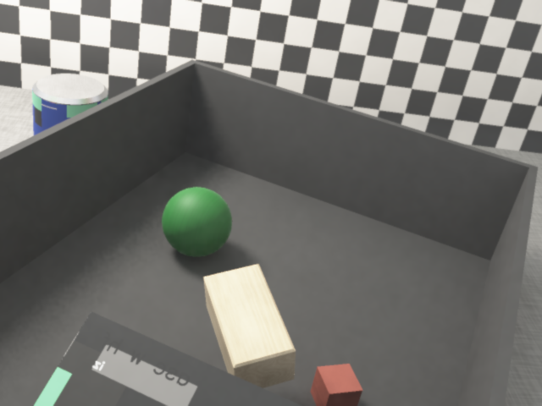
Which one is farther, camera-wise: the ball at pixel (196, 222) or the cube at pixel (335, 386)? ball
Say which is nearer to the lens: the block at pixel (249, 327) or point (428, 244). block at pixel (249, 327)
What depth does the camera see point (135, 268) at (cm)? 60.0
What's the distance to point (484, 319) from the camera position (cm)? 54.8
